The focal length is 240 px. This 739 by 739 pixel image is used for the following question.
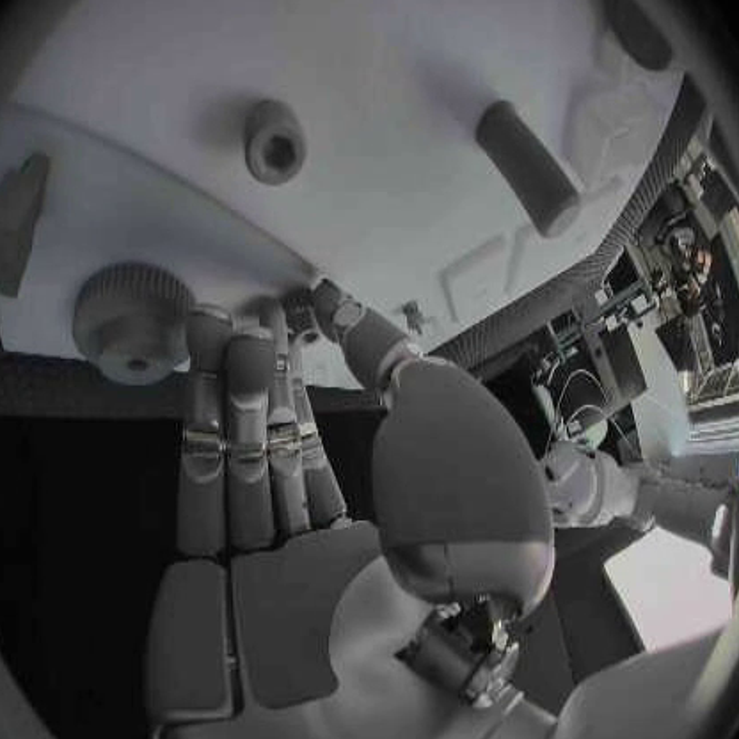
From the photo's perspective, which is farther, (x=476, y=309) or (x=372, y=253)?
(x=476, y=309)

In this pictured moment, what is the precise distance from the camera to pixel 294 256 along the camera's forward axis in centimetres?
10.0

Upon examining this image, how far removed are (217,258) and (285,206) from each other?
37mm

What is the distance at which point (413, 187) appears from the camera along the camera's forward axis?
80 millimetres

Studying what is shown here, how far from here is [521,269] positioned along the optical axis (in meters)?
0.20

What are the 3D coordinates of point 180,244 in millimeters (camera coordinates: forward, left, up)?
(65, 67, 38)

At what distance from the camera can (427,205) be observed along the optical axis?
0.09m

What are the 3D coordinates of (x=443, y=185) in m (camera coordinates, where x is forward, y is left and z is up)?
(0.084, -0.030, 0.059)

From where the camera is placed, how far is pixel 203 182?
46mm

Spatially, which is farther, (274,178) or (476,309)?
(476,309)

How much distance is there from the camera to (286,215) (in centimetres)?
6.9

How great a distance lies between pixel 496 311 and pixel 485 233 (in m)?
0.19

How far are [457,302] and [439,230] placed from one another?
0.09 m

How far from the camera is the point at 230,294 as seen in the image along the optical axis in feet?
0.33

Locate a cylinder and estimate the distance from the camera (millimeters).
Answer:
(528, 164), 51 millimeters

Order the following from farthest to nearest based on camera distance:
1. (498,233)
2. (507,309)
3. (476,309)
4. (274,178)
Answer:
(507,309)
(476,309)
(498,233)
(274,178)

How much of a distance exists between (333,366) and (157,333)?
0.571 feet

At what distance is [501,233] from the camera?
0.460 ft

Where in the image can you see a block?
[13, 219]
